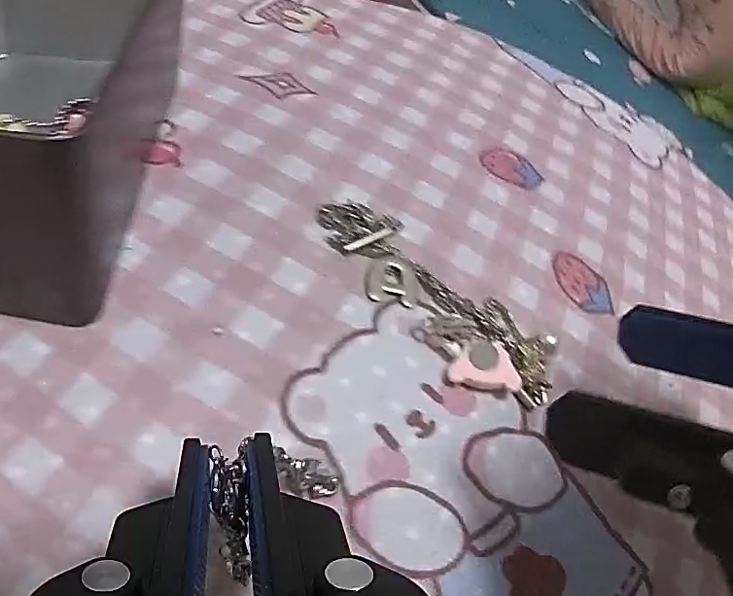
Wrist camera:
distance camera point (643,348)
Round it. -> About 17cm.
Which one's nearer, point (233,590) or point (401,130)? -> Point (233,590).
I'd like the distance from the camera to point (53,30). Round it. -> About 22cm.
need distance point (694,468) to point (101,405)
Round it. -> About 14cm.
Tell me how far into the scene point (101,405) sits, measured from the camera. Round it. -> About 15cm.
the camera and point (694,468) more than 5cm apart? -> Yes.
Point (288,567) — depth? Round it. -> About 8cm.
